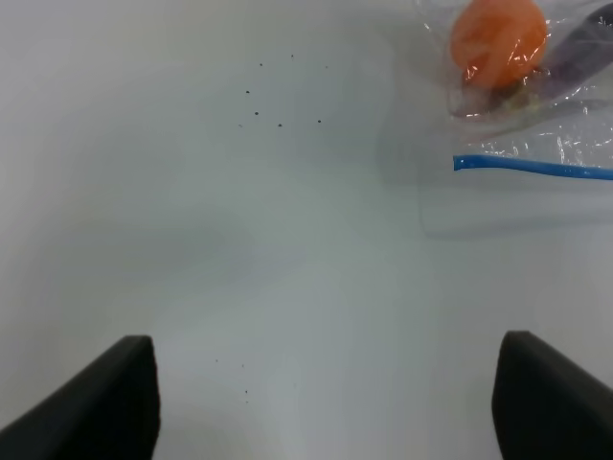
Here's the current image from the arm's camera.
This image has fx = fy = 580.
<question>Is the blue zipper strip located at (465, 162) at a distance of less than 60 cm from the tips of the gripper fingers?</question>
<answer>Yes.</answer>
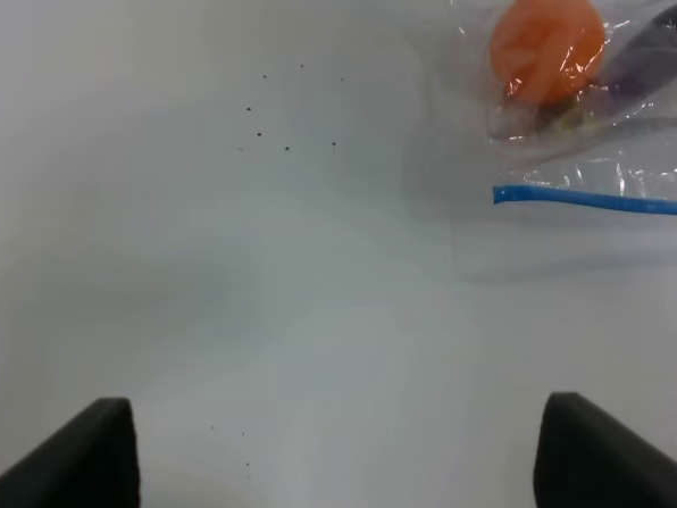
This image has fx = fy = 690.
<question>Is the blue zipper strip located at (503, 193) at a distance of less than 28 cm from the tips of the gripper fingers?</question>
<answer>No.</answer>
